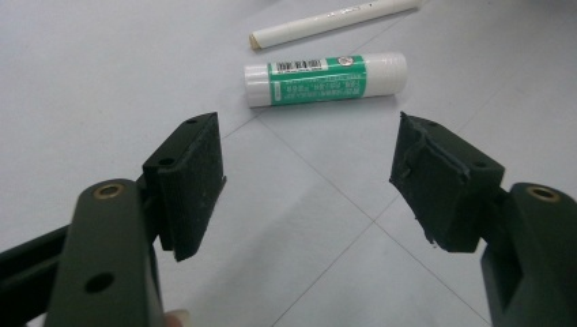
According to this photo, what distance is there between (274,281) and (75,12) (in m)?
0.27

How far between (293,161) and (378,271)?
71 millimetres

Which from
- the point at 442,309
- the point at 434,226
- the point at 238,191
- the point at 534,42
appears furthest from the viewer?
the point at 534,42

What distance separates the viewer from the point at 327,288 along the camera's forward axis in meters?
0.13

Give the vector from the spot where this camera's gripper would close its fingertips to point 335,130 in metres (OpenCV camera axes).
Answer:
(0.023, -0.016, 0.070)

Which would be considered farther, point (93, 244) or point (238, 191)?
point (238, 191)

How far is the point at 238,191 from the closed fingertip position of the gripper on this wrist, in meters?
0.06

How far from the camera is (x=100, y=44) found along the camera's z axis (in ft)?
0.72

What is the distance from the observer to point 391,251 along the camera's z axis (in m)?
0.14

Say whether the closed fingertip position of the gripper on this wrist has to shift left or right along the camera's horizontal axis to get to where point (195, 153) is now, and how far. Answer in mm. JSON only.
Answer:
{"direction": "left", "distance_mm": 32}

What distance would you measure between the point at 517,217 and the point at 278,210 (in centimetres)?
10.3

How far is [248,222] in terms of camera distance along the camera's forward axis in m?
0.15

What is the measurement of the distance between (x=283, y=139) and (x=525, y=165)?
13.8 centimetres

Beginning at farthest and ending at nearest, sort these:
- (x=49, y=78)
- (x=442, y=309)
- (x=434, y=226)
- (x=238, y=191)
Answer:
(x=49, y=78), (x=238, y=191), (x=442, y=309), (x=434, y=226)

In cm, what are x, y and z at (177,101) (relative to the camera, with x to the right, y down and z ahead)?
(-7.1, -4.0, 19.0)

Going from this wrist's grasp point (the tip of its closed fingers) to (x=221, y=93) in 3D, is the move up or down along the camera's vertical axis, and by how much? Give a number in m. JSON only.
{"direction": "up", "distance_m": 0.041}

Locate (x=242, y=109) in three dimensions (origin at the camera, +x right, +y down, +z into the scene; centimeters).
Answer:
(-2.9, -3.4, 18.6)

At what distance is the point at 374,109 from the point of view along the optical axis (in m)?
0.19

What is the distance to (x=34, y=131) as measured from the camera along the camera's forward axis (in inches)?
6.94

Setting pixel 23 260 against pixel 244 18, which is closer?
pixel 23 260

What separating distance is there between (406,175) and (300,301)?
72 millimetres

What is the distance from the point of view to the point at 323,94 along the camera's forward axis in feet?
0.58

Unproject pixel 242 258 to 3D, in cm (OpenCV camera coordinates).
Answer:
(-2.1, 4.4, 13.8)

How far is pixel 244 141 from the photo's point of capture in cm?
17.3

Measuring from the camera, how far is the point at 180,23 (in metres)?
0.23

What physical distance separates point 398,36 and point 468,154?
0.584ft

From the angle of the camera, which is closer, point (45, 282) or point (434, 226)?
point (45, 282)
